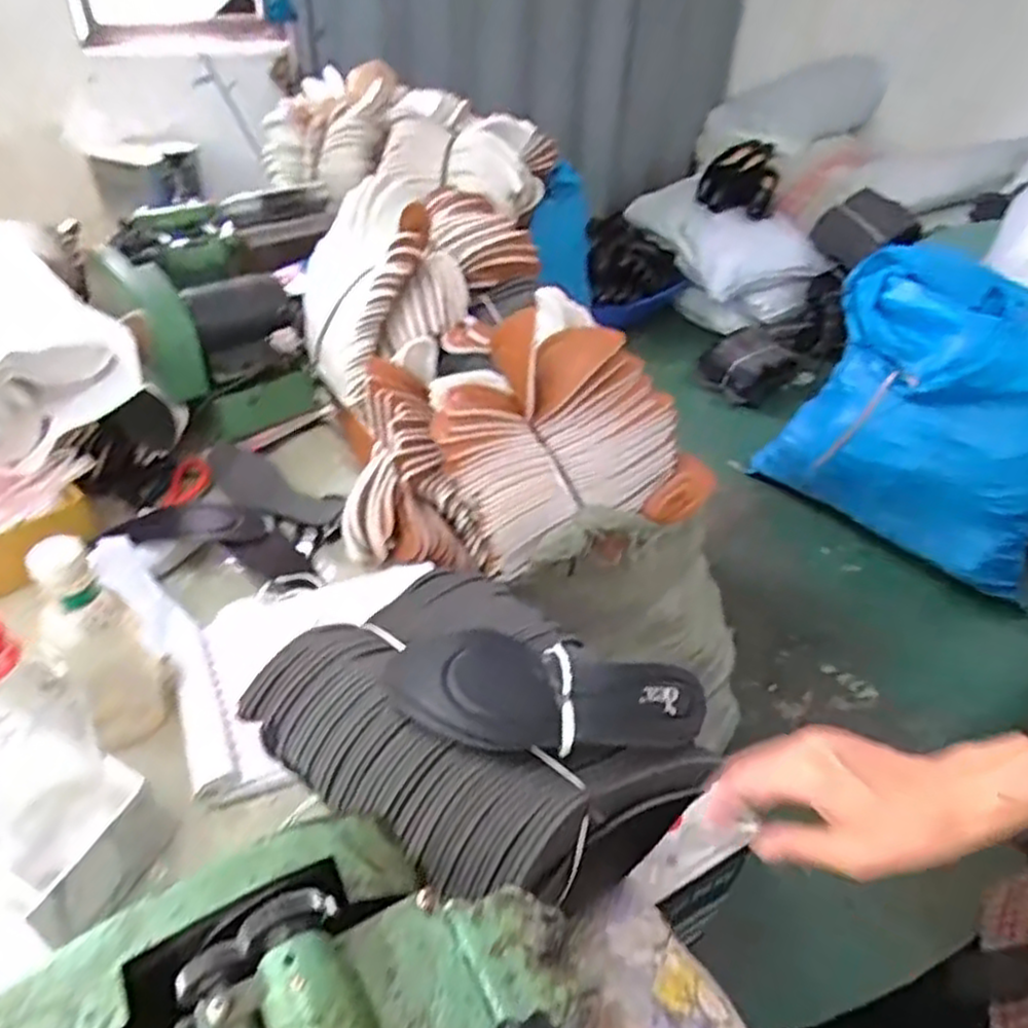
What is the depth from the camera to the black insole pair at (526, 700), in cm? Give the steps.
Opposite edges: (385, 675), (703, 722)
Actual span across the line of sight ≈ 24.4 cm
Apparent span = √((703 − 385)² + (722 − 675)²) = 321 px
Focal length ≈ 740 px
Distance from the camera = focal length × actual span / apparent span = 740 × 24.4 / 321 = 56.2 cm
